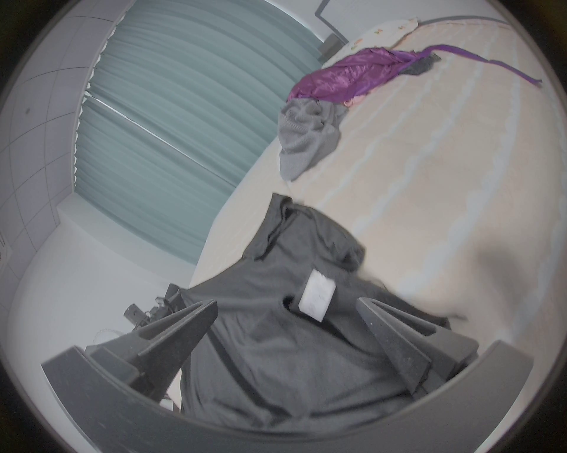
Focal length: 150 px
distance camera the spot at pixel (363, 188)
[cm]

Approximately 17.3 cm.

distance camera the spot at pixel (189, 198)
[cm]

Approximately 165.9 cm.

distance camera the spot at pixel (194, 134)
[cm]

Approximately 124.0 cm.

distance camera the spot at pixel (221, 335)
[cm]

Approximately 25.2 cm.

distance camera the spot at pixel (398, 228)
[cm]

Approximately 11.8 cm.

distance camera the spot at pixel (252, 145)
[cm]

Approximately 140.4 cm.

